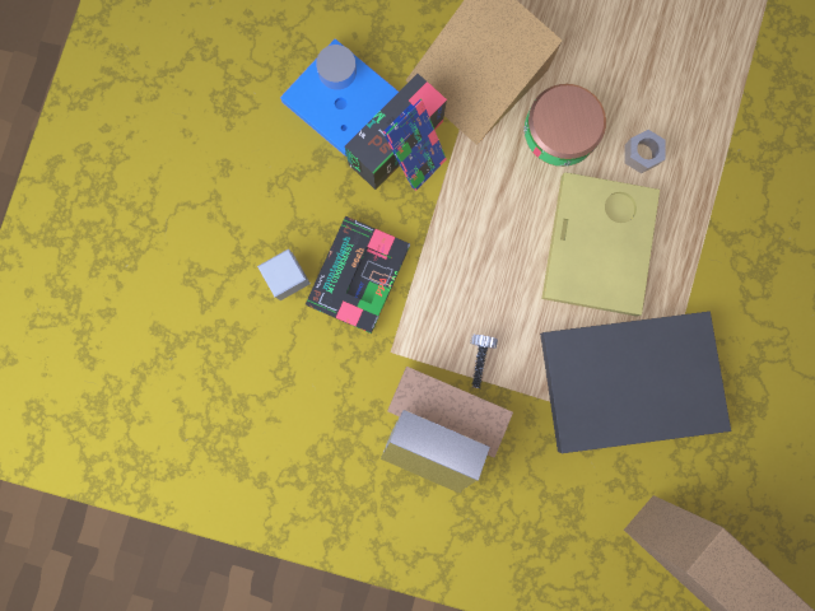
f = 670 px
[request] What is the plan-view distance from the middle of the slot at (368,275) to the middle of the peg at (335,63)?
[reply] 23 cm.
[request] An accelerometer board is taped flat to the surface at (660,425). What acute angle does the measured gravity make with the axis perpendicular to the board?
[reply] 0 deg.
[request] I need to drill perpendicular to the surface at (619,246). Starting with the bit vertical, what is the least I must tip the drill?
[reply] 0 deg.
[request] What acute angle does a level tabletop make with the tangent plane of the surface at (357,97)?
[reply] 0 deg.
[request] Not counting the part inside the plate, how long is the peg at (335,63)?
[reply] 2 cm.
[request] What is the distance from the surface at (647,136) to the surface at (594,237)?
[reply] 13 cm.
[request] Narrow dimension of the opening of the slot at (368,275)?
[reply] 3 cm.
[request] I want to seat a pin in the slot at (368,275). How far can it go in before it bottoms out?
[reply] 1 cm.
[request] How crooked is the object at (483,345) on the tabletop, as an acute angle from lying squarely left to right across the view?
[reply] 79 deg.
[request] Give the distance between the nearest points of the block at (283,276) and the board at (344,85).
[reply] 13 cm.
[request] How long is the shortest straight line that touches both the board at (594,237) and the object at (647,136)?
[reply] 2 cm.
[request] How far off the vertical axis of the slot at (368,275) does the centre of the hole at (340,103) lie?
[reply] 20 cm.
